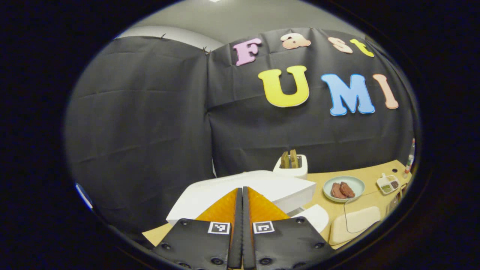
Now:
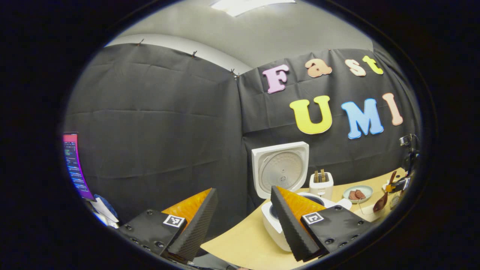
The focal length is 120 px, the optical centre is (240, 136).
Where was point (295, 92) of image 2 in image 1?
[266, 62]
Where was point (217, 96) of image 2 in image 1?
[180, 71]
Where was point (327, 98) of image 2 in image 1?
[303, 68]
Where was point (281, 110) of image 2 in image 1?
[249, 81]
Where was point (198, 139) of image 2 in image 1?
[153, 116]
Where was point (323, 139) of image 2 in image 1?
[299, 115]
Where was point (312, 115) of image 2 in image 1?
[285, 86]
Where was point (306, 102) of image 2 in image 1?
[278, 71]
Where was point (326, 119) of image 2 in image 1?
[302, 90]
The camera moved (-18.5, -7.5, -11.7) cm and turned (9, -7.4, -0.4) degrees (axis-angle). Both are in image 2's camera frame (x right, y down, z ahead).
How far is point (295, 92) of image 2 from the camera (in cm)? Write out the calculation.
Match in image 1: (266, 62)
Lens distortion: too large to triangulate
Depth ≈ 91.2 cm
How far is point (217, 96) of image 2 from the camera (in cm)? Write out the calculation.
Match in image 1: (180, 71)
Lens distortion: too large to triangulate
Depth ≈ 107.1 cm
